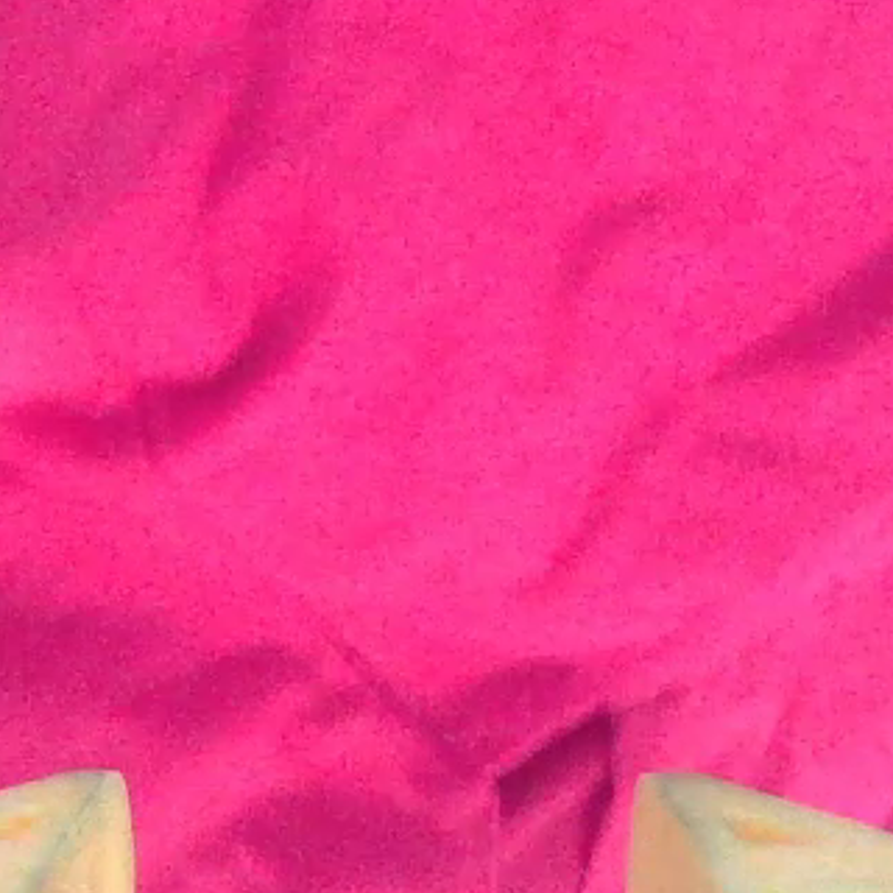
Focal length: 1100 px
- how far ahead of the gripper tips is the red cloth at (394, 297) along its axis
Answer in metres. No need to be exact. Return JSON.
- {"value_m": 0.10}
